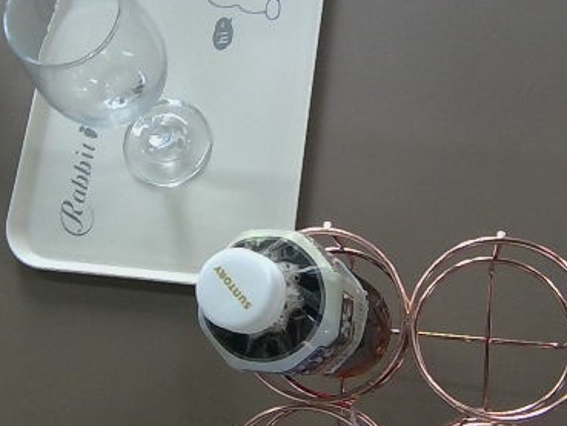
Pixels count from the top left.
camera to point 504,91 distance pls 540 mm
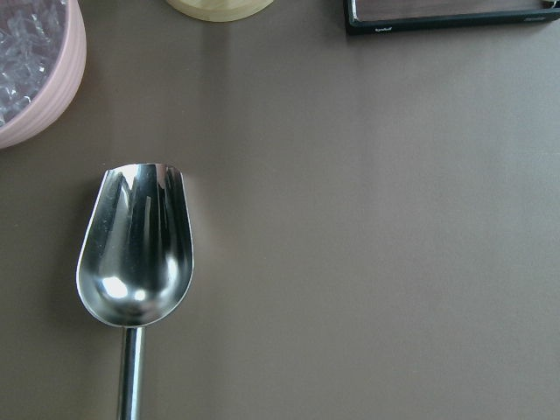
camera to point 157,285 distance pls 358 mm
